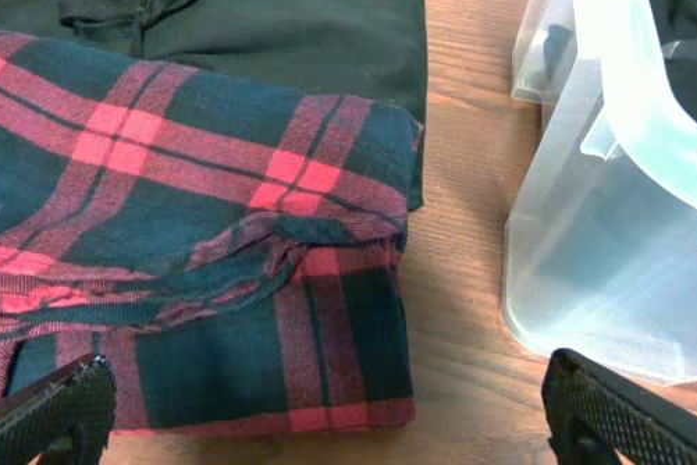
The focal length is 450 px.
Left or right: where is the plaid cloth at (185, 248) relative to the jaws? Reply in plain English.
Left!
How far across, left or right, is the container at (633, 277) from the jaws? Reply in plain English.
Just about 8.9 cm to the right.
Looking down the gripper's axis, how far ahead of the tips is the black garment at (309, 27)? Reply in plain English.
19.5 cm more.
